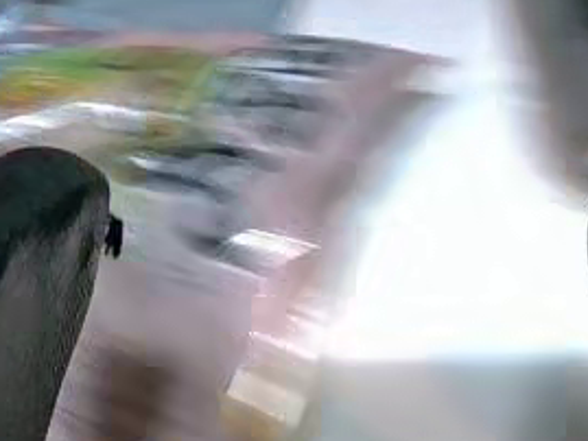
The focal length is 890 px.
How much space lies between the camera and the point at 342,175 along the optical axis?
184 mm

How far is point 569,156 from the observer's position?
193mm

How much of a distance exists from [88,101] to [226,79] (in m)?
0.032

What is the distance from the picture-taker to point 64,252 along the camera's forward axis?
0.297 ft

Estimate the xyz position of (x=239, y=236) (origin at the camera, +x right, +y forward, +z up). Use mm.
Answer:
(-10, 162, -3)

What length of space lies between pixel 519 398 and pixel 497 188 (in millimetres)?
53

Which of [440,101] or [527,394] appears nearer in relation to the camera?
[527,394]

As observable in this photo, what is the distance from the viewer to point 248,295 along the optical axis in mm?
156

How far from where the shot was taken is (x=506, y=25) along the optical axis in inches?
10.49

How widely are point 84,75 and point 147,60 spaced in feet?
0.052

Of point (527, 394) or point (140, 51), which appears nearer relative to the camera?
point (527, 394)

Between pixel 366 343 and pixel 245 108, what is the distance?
6.2 cm

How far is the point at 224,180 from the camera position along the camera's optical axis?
17.3 centimetres

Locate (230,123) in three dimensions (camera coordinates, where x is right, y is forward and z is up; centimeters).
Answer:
(-1.4, 18.8, 2.1)

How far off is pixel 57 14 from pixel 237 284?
0.198 meters

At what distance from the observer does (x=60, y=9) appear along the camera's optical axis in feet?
1.059

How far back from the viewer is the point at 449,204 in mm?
188

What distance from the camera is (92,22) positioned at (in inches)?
12.41

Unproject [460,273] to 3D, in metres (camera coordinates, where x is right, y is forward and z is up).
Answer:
(0.031, 0.171, -0.010)
